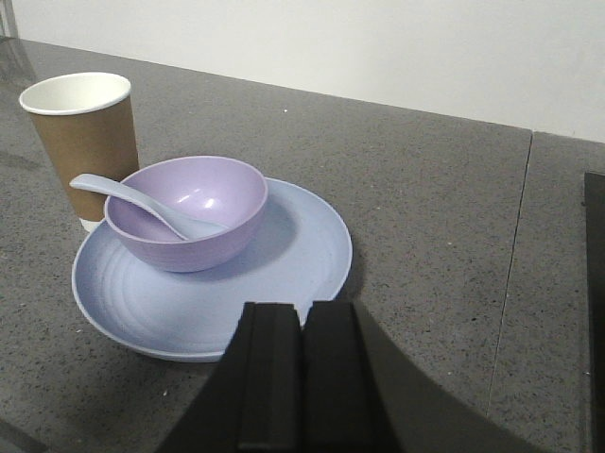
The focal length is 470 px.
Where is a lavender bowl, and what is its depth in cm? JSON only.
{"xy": [188, 209], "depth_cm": 44.2}
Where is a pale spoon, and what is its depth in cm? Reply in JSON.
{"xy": [143, 202], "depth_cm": 38.8}
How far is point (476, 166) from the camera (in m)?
0.55
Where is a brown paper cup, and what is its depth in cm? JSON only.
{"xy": [88, 142], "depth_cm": 38.4}
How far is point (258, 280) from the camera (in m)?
0.38
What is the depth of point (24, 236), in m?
0.44
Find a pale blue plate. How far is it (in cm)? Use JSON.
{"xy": [294, 269], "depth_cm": 39.4}
